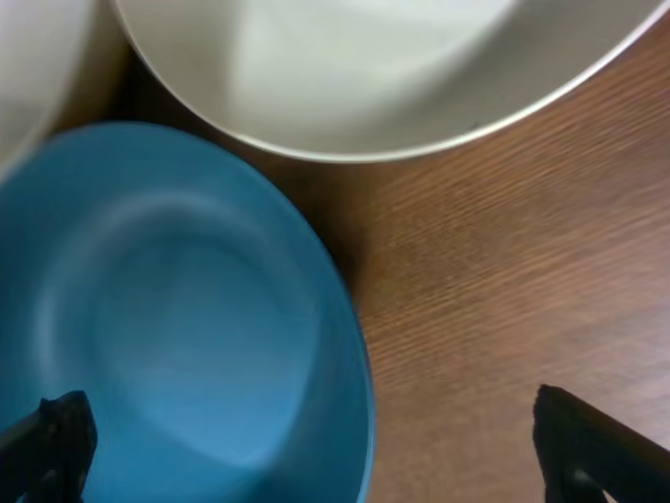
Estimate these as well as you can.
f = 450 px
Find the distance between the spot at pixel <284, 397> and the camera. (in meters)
0.208m, roughly.
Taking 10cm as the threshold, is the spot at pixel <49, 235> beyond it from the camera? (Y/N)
Y
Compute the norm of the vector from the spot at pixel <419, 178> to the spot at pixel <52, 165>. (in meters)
Best guess: 0.156m.
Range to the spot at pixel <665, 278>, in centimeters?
That's 16.8cm.
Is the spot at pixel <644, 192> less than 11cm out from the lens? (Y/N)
N
